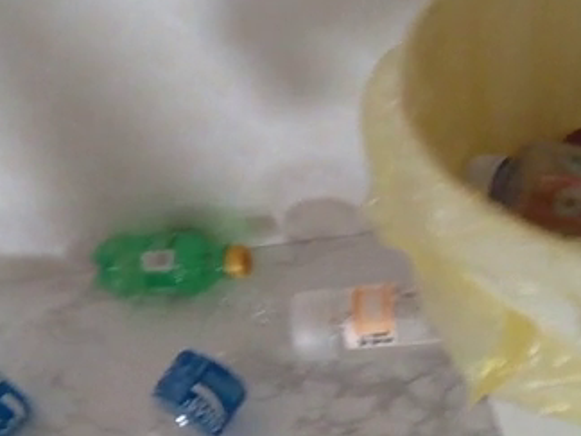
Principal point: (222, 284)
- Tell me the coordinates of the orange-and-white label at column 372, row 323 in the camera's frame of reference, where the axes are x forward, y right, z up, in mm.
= (528, 112, -30)
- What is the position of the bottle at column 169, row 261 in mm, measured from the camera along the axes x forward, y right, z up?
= (649, -48, 21)
